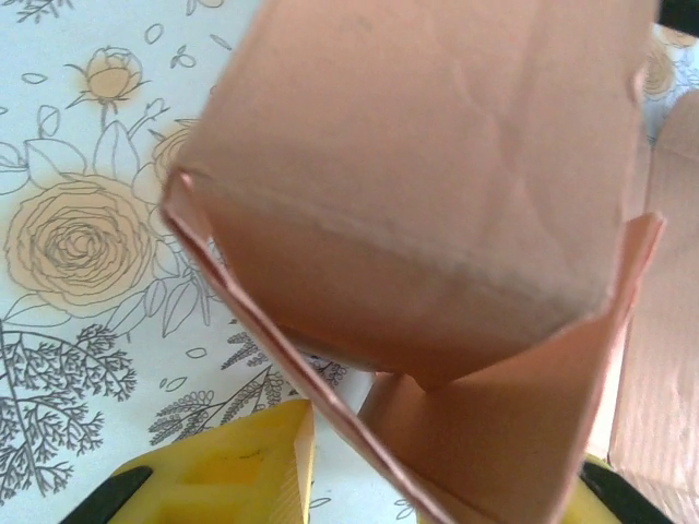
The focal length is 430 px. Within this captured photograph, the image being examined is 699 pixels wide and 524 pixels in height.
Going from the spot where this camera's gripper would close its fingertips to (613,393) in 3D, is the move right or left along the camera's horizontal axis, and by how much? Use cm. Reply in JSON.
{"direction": "right", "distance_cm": 10.1}

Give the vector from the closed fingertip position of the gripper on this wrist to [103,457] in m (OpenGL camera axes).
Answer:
(-0.070, -0.019, -0.021)

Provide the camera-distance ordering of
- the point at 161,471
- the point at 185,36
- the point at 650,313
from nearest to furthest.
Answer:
the point at 161,471 → the point at 185,36 → the point at 650,313

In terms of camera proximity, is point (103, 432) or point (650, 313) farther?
point (650, 313)

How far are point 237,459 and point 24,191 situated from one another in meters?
0.107

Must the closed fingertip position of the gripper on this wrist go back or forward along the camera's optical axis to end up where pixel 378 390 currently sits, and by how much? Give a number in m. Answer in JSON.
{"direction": "forward", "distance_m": 0.034}

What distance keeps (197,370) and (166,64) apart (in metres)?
0.102

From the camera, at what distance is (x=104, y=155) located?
0.431 feet

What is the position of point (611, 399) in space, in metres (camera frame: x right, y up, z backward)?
(0.101, -0.053, -0.165)

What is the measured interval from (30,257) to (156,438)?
63mm

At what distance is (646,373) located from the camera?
17.3 cm

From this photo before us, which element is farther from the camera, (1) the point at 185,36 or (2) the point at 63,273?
(1) the point at 185,36

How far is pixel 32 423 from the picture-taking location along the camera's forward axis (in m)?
0.112

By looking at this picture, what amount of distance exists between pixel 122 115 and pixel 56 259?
5.0cm

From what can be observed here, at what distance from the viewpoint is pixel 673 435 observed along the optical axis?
0.170m

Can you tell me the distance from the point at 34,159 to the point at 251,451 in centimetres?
11.4

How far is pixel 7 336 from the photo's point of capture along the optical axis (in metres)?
0.115

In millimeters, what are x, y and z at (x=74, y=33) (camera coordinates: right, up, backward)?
(-90, 75, -137)

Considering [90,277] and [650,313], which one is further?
[650,313]

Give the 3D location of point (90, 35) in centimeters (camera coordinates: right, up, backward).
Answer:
(-8.6, 7.5, -13.8)

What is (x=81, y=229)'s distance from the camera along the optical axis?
0.411 feet

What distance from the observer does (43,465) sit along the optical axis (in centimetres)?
11.1

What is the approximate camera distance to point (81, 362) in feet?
0.388

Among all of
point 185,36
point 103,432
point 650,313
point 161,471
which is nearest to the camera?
point 161,471

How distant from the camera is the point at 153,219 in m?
0.132

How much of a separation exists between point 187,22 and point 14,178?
0.252ft

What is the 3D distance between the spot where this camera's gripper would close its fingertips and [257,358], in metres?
0.050
